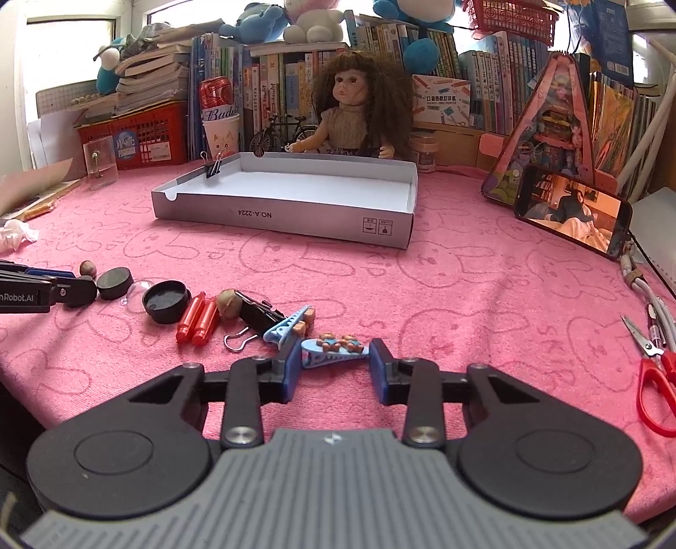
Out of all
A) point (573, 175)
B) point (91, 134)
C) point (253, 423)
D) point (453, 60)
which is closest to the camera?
point (253, 423)

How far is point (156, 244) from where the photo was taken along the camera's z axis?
28.8 cm

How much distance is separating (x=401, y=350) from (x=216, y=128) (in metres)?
0.561

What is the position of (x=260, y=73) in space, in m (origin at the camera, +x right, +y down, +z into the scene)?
(-0.158, -0.422, 0.573)

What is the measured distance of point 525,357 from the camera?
0.168m

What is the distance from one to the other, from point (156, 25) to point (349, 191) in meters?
0.781

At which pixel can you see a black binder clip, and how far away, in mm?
[258,313], 185 mm

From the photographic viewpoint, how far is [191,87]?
56.8 centimetres

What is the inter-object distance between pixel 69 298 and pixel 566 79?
590 millimetres

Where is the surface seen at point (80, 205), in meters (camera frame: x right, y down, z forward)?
(-0.455, -0.114, 0.423)

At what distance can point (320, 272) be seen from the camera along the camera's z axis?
25.3cm

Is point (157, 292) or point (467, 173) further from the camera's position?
point (467, 173)

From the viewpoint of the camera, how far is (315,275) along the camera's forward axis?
0.818ft

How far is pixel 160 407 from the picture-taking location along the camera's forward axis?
0.061 m

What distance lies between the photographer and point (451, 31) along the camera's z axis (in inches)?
20.57

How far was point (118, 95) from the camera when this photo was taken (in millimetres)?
528

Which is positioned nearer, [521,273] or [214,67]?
[521,273]

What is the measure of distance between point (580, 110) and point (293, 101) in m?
0.552
